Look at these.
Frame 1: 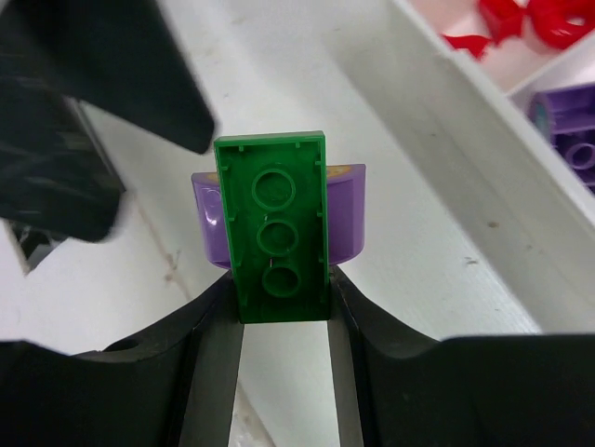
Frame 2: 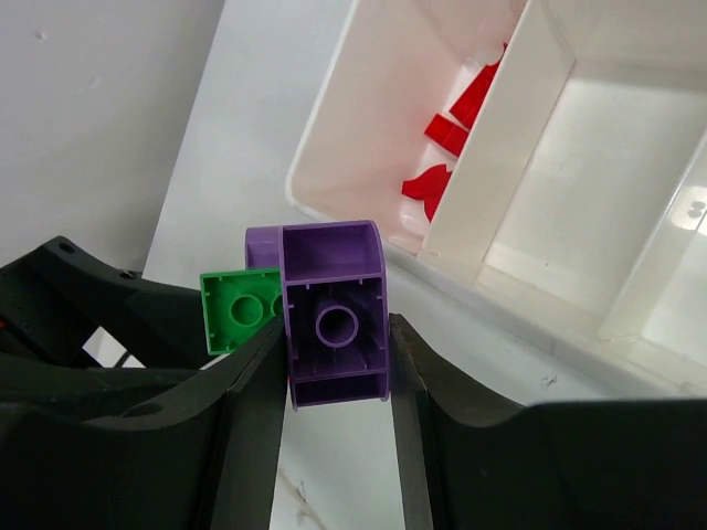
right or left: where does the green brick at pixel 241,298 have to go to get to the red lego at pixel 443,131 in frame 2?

right

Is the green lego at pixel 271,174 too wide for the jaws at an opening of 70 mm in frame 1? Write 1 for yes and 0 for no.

0

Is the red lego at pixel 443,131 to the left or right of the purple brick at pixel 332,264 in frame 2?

right

